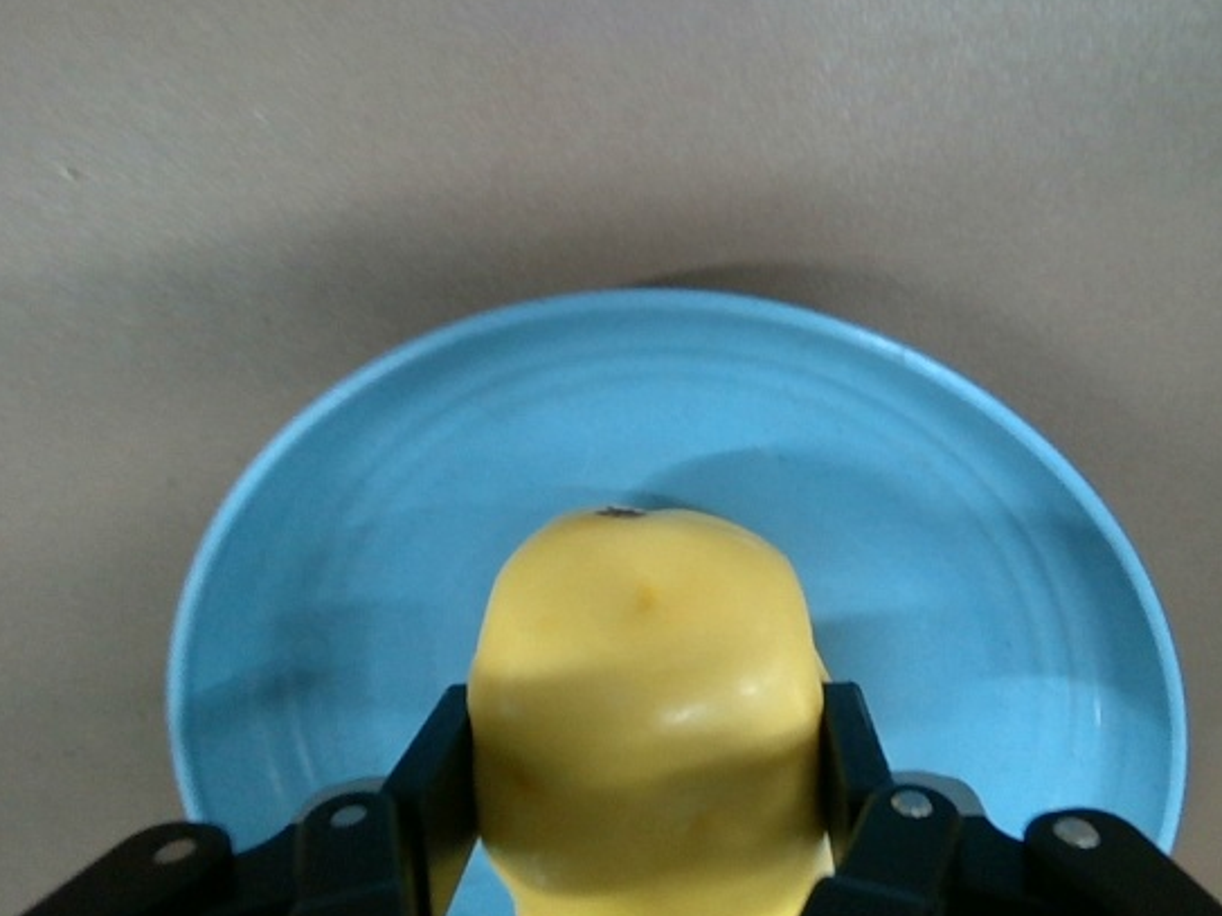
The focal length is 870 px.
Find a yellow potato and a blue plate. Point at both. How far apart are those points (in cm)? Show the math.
Yellow potato: pixel (644, 687), depth ≈ 13.2 cm
Blue plate: pixel (973, 586), depth ≈ 17.0 cm
Gap in the image plane ≈ 6.2 cm
Depth gap = 17.0 − 13.2 = 3.8 cm
Distance = √(gap in the image plane² + depth gap²) = √(6.2² + 3.8²) = 7.3 cm
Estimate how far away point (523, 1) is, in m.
0.155
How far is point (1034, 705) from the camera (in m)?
0.174
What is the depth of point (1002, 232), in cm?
16.2
